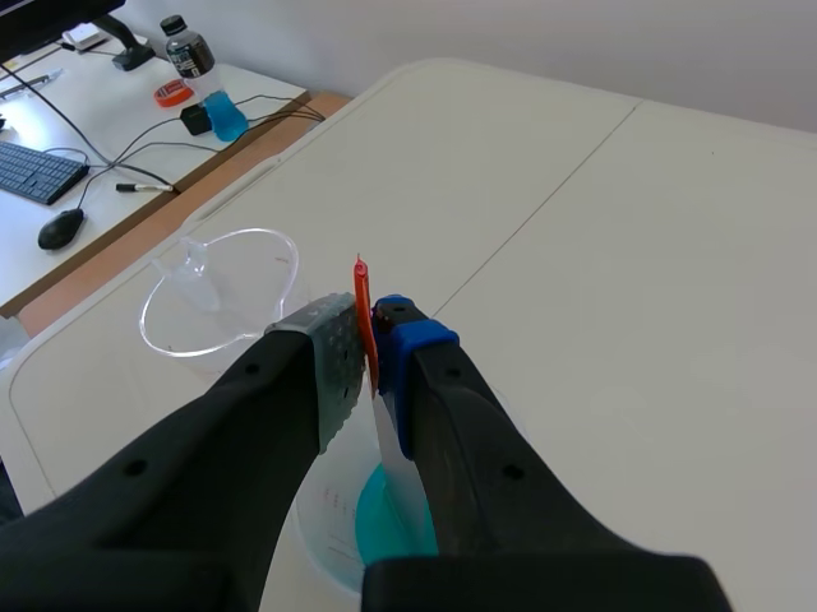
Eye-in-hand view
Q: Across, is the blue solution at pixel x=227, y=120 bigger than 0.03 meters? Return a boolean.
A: True
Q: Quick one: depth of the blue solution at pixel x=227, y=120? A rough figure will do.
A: About 97 centimeters.
